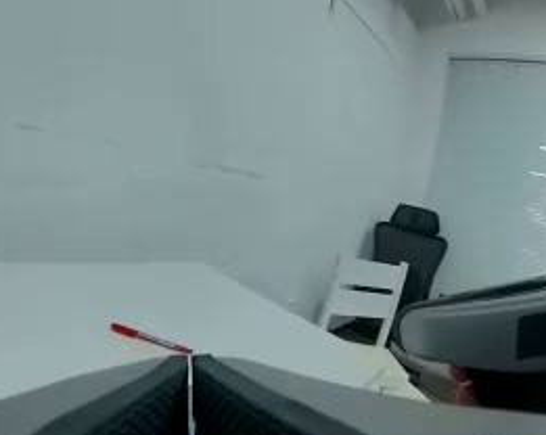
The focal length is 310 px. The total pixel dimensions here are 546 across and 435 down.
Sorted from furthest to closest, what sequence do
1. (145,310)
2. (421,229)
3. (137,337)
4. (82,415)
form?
1. (421,229)
2. (145,310)
3. (137,337)
4. (82,415)

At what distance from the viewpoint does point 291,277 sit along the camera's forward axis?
5.709 ft

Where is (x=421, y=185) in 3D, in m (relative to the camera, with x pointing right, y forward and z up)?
(1.151, 2.453, 0.238)

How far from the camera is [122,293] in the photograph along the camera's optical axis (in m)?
0.592

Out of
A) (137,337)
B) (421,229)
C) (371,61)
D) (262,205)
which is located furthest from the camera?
(421,229)

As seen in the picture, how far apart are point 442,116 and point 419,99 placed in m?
0.232

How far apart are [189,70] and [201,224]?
57.1 cm

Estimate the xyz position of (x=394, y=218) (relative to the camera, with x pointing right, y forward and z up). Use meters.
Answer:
(0.885, 2.346, -0.011)

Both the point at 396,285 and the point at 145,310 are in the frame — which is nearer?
the point at 145,310

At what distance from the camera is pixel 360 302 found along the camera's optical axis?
134.1 cm

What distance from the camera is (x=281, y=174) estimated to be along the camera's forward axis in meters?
1.475

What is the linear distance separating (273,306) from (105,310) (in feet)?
1.337

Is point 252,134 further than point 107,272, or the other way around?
point 252,134

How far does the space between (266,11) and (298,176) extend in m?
0.769

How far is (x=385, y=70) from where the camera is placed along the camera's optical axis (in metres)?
2.108

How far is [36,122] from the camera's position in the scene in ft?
2.145

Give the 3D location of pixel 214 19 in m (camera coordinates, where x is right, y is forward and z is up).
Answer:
(-0.179, 1.006, 0.712)

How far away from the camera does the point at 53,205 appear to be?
741 mm

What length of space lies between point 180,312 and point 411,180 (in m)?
2.326

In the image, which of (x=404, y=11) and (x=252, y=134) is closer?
(x=252, y=134)

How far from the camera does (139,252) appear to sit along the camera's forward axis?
99.7cm

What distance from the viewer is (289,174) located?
1523 millimetres

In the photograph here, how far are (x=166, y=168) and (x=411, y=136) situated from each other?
2.154 meters
